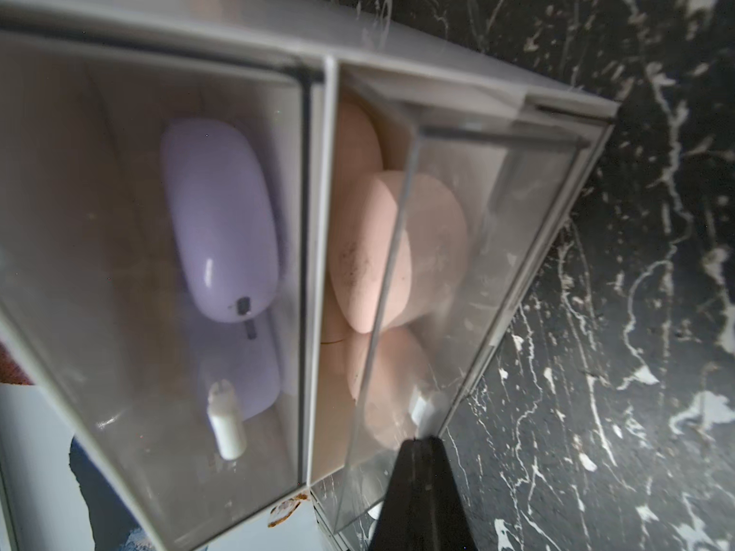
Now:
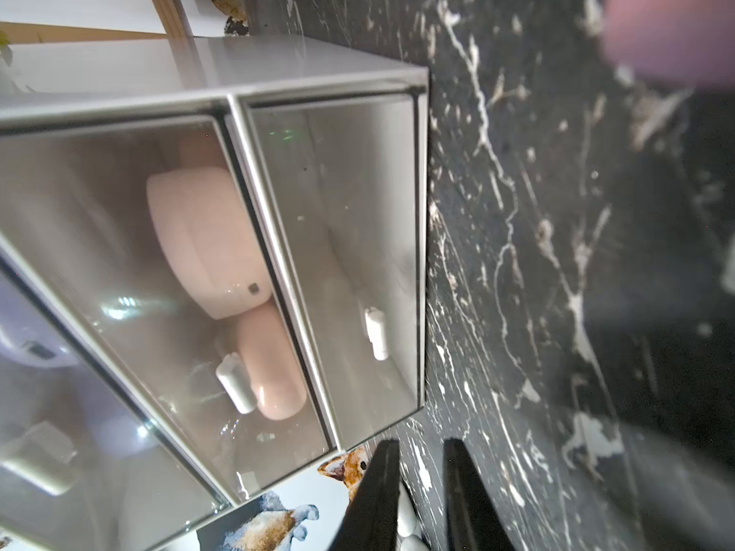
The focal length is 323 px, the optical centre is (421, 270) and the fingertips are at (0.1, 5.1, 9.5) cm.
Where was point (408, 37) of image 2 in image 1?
[591, 75]
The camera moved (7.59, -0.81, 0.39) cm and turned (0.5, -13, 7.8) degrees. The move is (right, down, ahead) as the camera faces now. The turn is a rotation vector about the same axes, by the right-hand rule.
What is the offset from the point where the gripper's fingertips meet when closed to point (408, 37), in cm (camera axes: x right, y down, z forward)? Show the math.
Same point in image 1: (591, 75)
Lens distortion: small
Without the rotation = (591, 75) rotated by (-0.5, 13, -7.8) degrees = (663, 19)
Parallax in x = 663 - 408 = 255 px
Pixels from centre = 663 - 421 = 242 px
Depth = (focal length * move right - pixels from centre * move ahead) / parallax = (323 * 7.59 - 242 * 0.39) / 255 = (2451.57 - 94.38) / 255 = 2357.19 / 255 = 9.2 cm
Right of the camera ≈ -0.4 cm
Down from the camera ≈ -6.3 cm
From the fingertips = (right, down, depth) - fingertips = (-0.4, -6.3, 9.2) - (0.1, 5.1, 9.5) = (-0.5, -11.4, -0.3) cm
Would closing now pinch that exact spot? no
